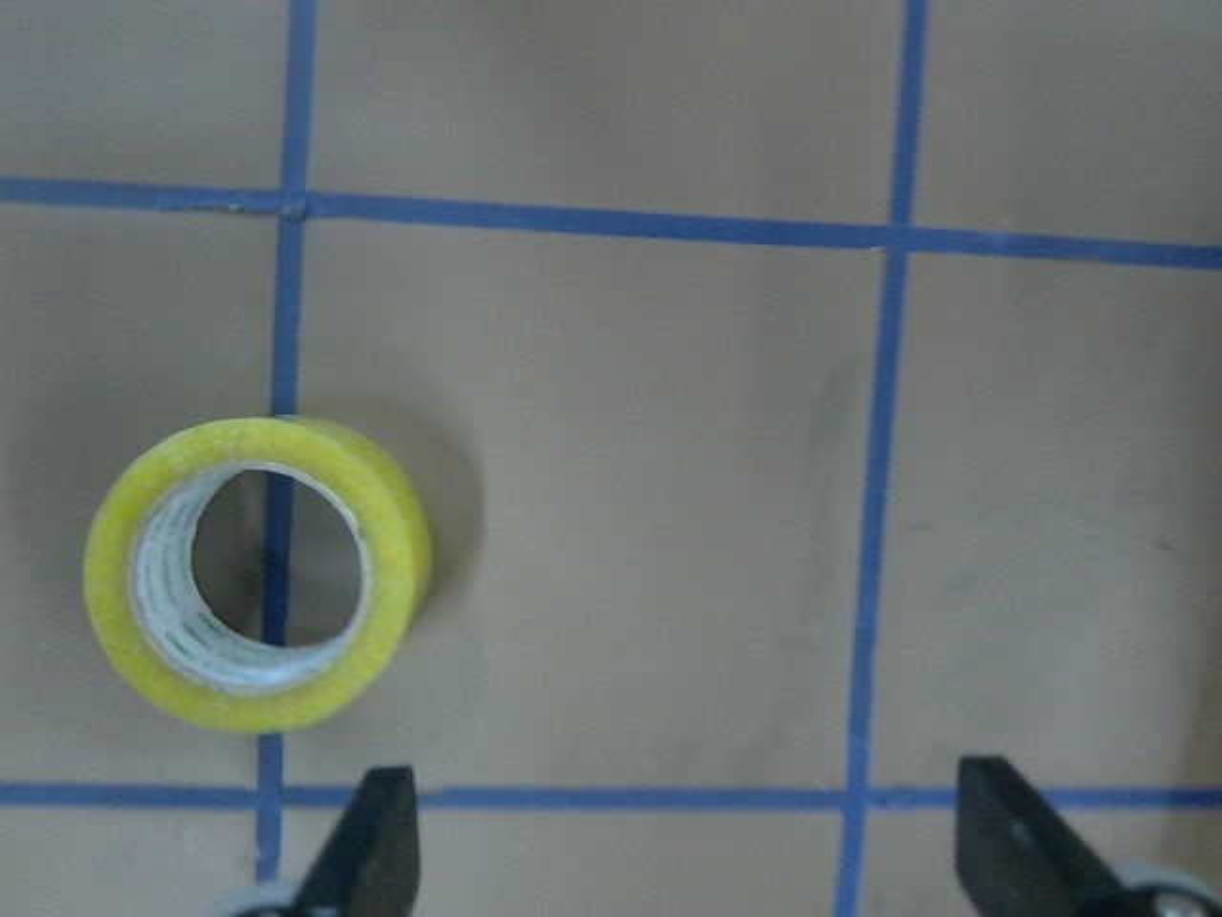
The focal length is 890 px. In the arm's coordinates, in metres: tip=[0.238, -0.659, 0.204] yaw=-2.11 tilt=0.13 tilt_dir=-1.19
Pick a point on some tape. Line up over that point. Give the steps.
Tape: pixel (210, 677)
Spot straight below the gripper: (608, 603)
Offset right in the image ~ -0.145 m
Offset up in the image ~ -0.015 m
Image right, in the arm's axes = (cos(yaw), sin(yaw)) = (cos(-2.11), sin(-2.11)) = (-0.513, -0.858)
Image up, in the arm's axes = (-sin(yaw), cos(yaw)) = (0.858, -0.513)
Move = offset right * image right + offset up * image up = -0.145 * (-0.513, -0.858) + (-0.015) * (0.858, -0.513) = (0.062, 0.132) m
New position = tip + move = (0.238, -0.659) + (0.062, 0.132) = (0.300, -0.527) m
Distance to move = sqrt(0.062**2 + 0.132**2) = 0.146 m
Lined up before moving (within 0.02 m)? 0.146 >= 0.02, so no
